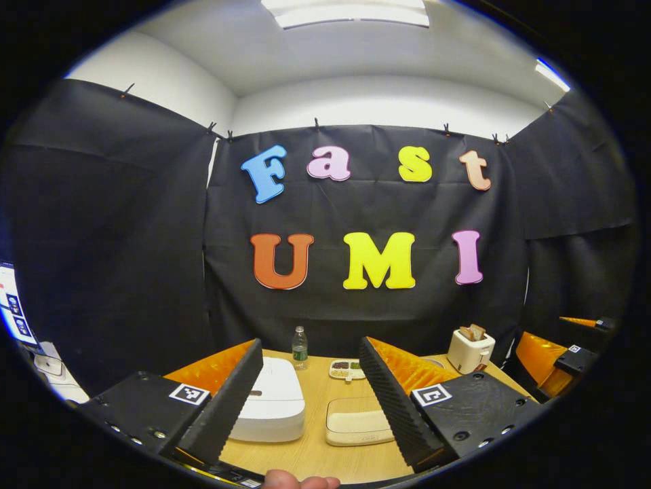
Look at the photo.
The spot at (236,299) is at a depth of 38 inches.
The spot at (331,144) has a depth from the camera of 40 inches.
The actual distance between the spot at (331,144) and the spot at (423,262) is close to 32 inches.
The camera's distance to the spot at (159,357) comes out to 24 inches.
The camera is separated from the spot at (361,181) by 39 inches.
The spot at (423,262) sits 36 inches from the camera.
